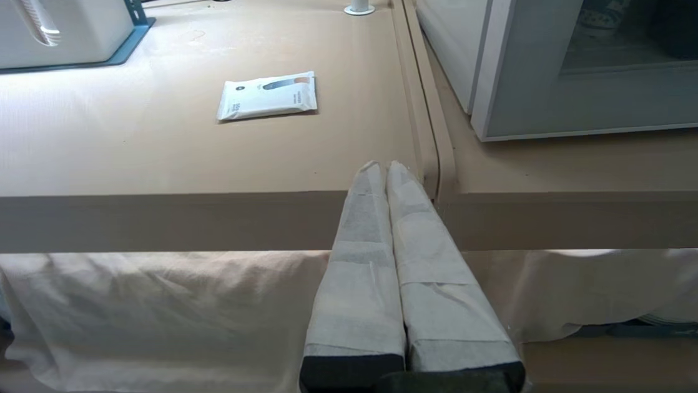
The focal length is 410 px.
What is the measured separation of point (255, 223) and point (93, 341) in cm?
60.5

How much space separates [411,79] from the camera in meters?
0.508

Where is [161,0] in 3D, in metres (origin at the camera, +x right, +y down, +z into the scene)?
(-0.396, -0.411, 0.850)

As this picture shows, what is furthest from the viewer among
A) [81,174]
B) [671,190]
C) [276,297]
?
[276,297]

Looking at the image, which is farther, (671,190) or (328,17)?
(328,17)

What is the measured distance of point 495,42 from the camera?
37.6 cm

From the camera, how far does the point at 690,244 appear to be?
452 mm

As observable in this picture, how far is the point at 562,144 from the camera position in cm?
44.3

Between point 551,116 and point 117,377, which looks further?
point 117,377

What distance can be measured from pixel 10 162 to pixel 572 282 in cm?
81.8

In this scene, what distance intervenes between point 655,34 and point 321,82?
1.352ft

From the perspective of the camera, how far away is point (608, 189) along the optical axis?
394mm

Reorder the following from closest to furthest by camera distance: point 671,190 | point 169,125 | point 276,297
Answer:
point 671,190, point 169,125, point 276,297

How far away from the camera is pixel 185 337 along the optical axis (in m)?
0.771

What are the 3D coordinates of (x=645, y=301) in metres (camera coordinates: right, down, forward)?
(0.519, 0.184, 0.706)

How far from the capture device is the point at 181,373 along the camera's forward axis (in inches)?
30.63

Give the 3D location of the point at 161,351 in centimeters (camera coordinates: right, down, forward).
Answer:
(-36.9, 30.4, 78.7)

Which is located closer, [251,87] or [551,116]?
[551,116]

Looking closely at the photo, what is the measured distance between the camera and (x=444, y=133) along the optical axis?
1.385 ft

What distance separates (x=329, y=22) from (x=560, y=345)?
0.754 meters

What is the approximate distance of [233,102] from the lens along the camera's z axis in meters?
0.522

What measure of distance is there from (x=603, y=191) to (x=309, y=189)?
28.7 cm

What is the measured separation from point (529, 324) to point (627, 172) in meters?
0.430
